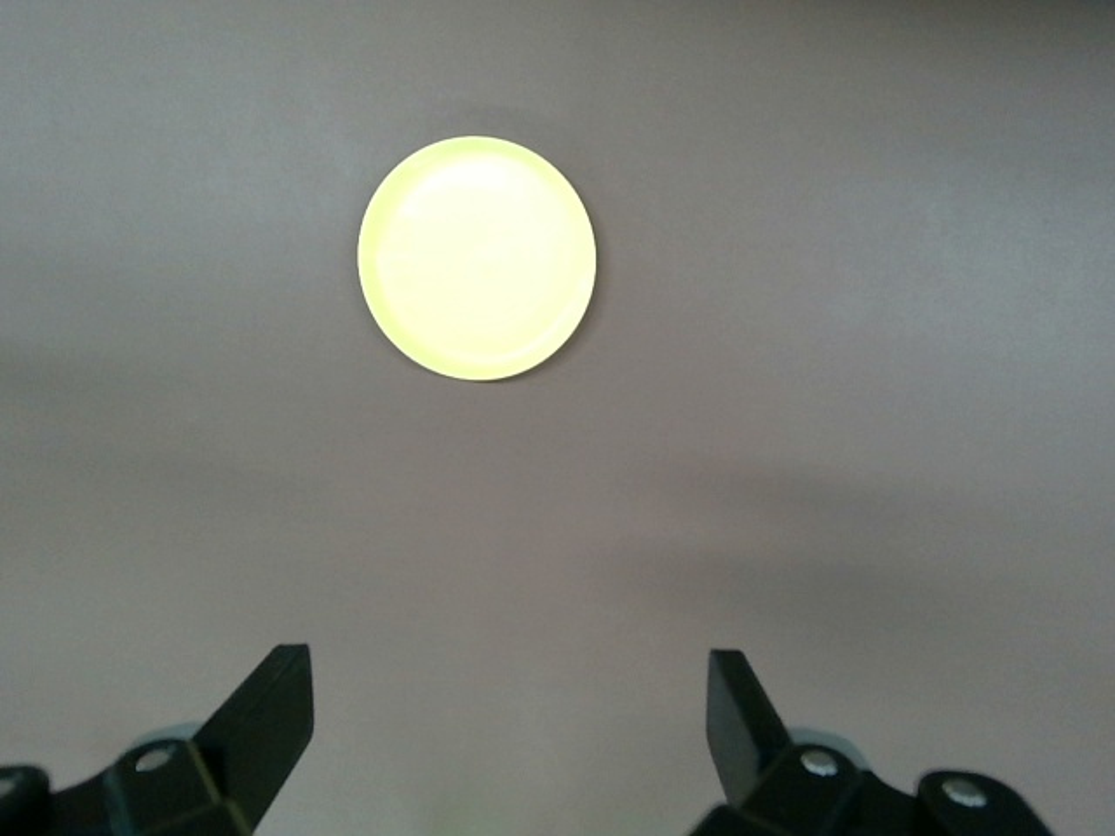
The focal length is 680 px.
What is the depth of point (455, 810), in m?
0.632
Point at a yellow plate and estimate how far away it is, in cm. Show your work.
Position in the image: (478, 248)
Endpoints: (476, 136), (476, 378)
Size in pixels = 378 − 136 = 242 px
True size ≈ 18.7 cm
Distance from the camera = focal length × true size ÷ size in pixels = 680 × 18.7 ÷ 242 = 52.5 cm
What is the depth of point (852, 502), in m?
0.566
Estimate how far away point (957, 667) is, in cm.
58.9
